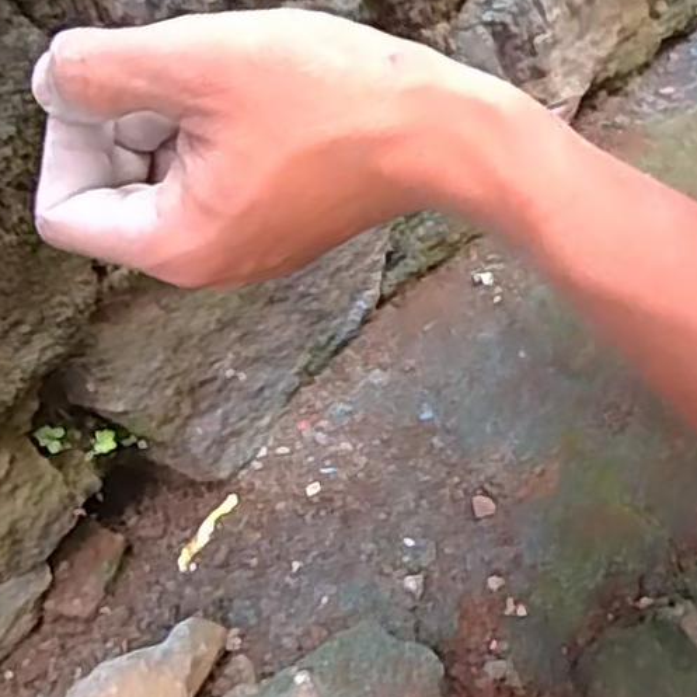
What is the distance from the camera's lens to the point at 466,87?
238 mm

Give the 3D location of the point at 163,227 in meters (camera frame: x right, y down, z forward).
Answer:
(-0.049, -0.032, 0.252)

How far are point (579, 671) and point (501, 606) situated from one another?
5.9 cm

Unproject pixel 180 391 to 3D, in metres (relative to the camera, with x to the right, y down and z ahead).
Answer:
(-0.091, 0.026, 0.508)

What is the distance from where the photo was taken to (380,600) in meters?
0.511

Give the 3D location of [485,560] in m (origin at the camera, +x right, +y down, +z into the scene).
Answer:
(0.086, 0.132, 0.532)

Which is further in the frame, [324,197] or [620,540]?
[620,540]

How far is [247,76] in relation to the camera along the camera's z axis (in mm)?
231

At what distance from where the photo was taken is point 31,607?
50.5 centimetres

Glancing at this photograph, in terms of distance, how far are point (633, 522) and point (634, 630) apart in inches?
2.66

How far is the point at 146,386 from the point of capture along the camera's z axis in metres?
0.473

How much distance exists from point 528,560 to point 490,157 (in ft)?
1.150

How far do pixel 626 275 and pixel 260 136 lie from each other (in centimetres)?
10.2

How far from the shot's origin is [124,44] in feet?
0.778

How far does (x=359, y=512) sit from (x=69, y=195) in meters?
0.327

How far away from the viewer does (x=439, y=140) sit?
0.238 metres

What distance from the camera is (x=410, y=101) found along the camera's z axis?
0.777ft

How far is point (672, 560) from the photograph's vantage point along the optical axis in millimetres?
514

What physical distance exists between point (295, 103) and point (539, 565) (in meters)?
0.372
